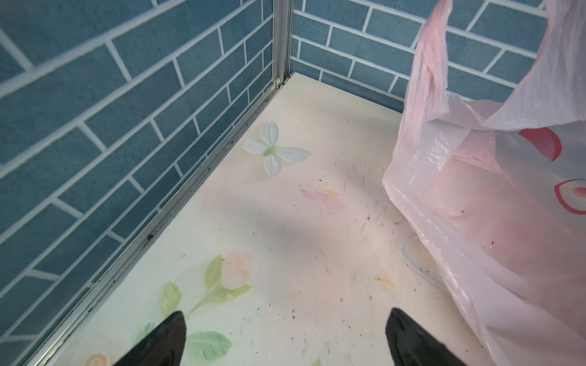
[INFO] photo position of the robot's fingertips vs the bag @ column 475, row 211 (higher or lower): lower
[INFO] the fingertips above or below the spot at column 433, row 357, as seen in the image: above
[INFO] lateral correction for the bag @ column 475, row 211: right
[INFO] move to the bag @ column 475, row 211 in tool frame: right 312 mm, down 76 mm and forward 224 mm
